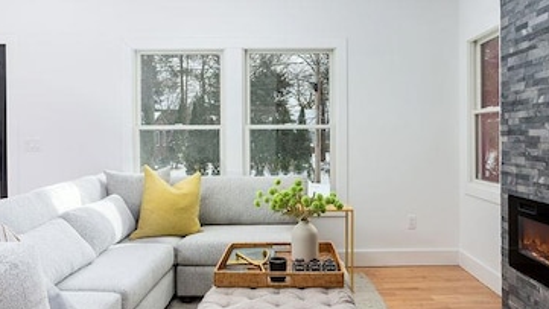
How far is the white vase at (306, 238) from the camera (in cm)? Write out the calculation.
Opposite edges: (304, 220), (304, 261)
True size ≈ 22.2 cm
Size in pixels = 261 − 220 = 41 px
Focal length ≈ 530 px
Distance = focal length × true size ÷ size in pixels = 530 × 22.2 ÷ 41 = 287.0 cm
